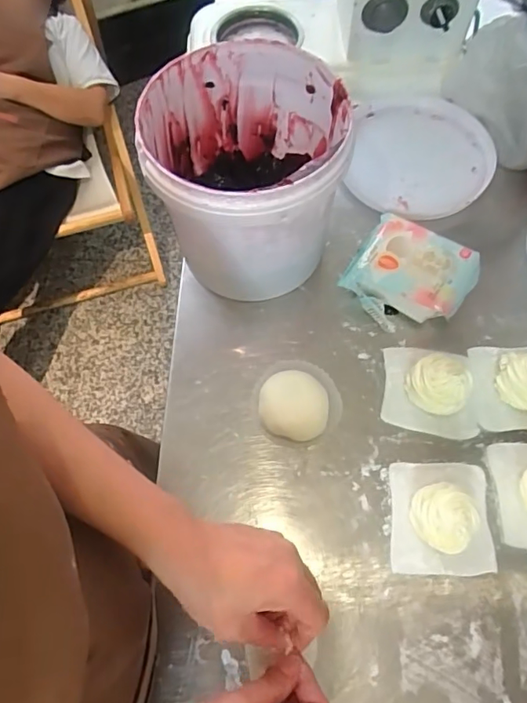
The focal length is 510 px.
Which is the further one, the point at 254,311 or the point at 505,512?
the point at 254,311

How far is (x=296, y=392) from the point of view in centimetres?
52.0

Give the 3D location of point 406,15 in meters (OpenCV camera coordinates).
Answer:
(0.185, -0.435, 0.662)

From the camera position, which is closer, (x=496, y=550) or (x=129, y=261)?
(x=496, y=550)

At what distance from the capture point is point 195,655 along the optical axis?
453mm

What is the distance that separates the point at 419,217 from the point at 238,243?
285 millimetres

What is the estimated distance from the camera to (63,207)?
50.17 inches

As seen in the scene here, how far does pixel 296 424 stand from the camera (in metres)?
0.51

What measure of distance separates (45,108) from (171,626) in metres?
1.29

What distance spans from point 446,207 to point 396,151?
12.0 cm

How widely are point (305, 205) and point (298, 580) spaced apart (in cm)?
30.8

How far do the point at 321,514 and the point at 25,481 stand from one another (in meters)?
0.33

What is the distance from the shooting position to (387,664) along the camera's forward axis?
44.8 centimetres

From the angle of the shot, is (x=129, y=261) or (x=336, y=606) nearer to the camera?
(x=336, y=606)

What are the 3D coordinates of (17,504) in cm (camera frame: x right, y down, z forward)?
(-11.1, 6.9, 23.0)

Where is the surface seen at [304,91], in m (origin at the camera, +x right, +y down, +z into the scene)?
(0.043, -0.273, 0.537)

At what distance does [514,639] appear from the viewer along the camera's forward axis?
454 millimetres

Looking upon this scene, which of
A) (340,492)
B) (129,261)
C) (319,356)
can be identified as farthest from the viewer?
(129,261)

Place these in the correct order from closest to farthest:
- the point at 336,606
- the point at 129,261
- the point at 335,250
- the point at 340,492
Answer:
the point at 336,606, the point at 340,492, the point at 335,250, the point at 129,261

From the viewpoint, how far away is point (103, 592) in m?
0.33

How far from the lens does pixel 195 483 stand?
0.52 metres

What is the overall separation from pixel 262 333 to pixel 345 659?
1.091ft

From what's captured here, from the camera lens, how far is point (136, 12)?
1969mm
